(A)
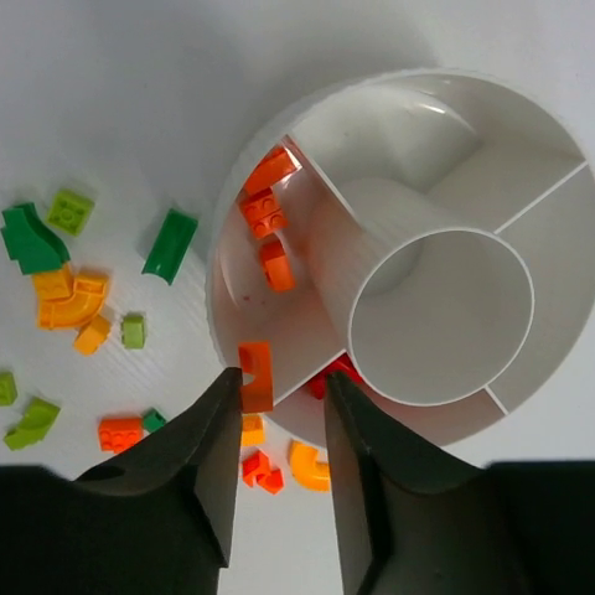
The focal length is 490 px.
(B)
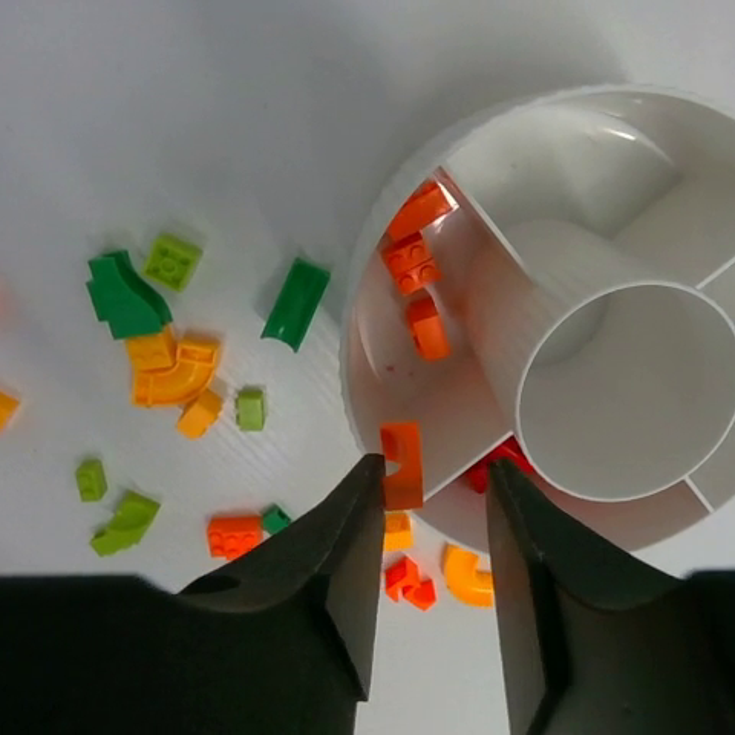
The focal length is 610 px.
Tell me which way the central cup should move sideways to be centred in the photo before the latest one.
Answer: Left.
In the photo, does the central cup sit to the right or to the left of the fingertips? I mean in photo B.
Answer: Right.
